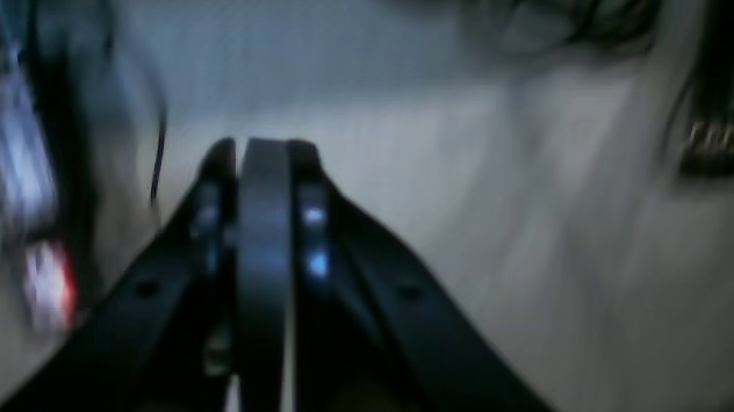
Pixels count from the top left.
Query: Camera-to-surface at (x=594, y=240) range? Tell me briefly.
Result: I'd estimate 47.4cm.
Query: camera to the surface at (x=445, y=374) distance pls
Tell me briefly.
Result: 6.9cm.
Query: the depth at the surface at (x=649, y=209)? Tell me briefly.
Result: About 47.8cm.
